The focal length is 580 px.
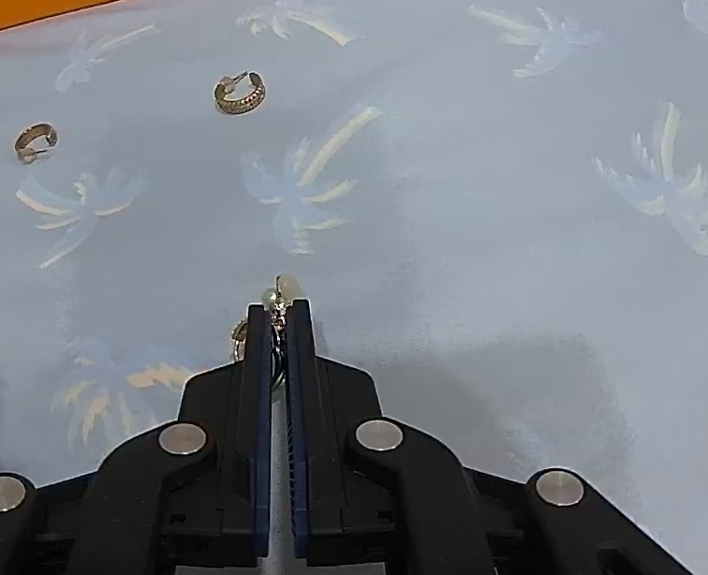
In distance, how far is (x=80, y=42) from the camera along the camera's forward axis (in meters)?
0.230

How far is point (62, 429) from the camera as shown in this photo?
134mm

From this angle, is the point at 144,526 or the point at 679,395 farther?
the point at 679,395

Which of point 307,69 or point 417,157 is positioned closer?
point 417,157

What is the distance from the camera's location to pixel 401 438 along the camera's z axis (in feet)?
0.277

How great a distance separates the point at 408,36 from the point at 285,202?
83 mm

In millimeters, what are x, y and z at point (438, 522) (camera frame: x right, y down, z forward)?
(11, 30, 70)

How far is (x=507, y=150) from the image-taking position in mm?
162

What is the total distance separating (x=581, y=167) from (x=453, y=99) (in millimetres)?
47

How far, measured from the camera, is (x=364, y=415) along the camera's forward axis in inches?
3.69

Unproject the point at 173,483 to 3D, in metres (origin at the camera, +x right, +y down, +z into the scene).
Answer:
(-0.024, 0.028, 0.075)

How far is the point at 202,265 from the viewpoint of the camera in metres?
0.156

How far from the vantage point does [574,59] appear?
0.583 feet

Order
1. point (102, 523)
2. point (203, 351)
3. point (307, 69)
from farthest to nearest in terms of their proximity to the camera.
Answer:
point (307, 69) → point (203, 351) → point (102, 523)

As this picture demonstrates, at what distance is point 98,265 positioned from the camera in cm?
16.0

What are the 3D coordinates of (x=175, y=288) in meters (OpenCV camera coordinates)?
(-0.048, 0.001, 0.153)

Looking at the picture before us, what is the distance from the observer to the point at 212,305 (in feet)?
0.488

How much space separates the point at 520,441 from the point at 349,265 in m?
0.062

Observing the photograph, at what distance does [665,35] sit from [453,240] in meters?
0.123

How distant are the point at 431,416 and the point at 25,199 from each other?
0.507ft

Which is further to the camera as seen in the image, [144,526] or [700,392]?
[700,392]

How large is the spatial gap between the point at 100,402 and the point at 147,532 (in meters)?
0.083

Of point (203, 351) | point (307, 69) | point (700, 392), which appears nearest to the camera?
point (700, 392)
